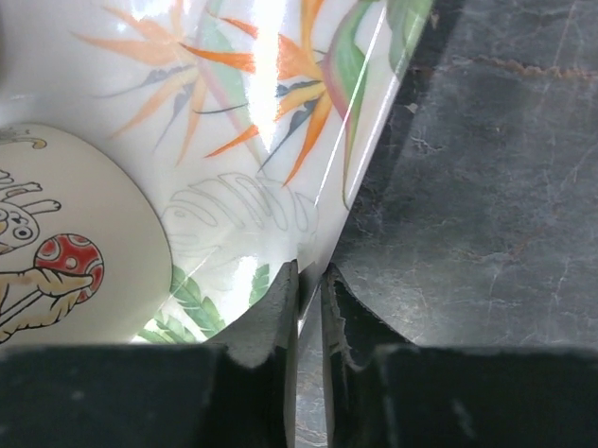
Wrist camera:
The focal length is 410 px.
**Depth estimate for the cat-printed cup at pixel [10, 242], please. (in cm)**
The depth is 11.7 cm.

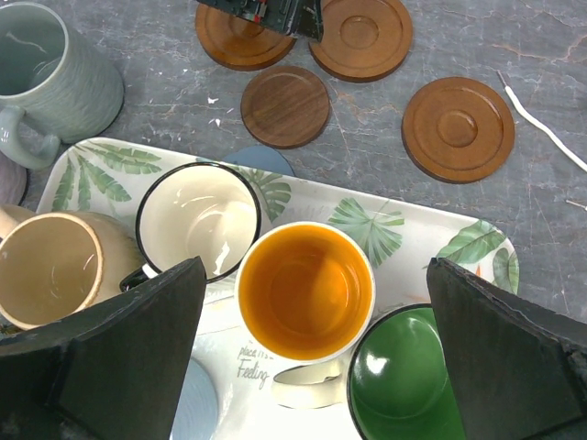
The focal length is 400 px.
**Depth estimate for the spot at pixel [71, 406], please. (in cm)**
The depth is 7.3 cm.

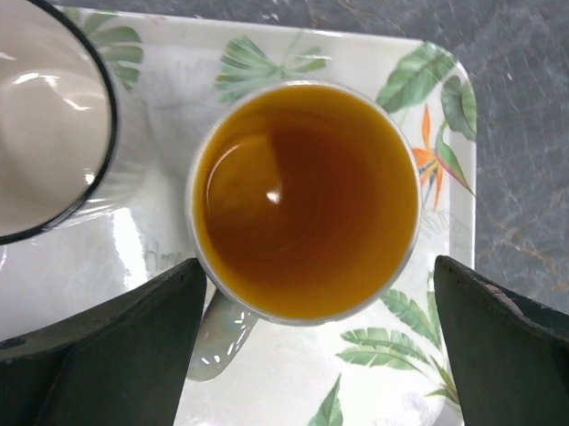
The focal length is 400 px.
**Depth estimate for the spot at pixel [346, 414], please. (in cm)**
The depth is 28.1 cm.

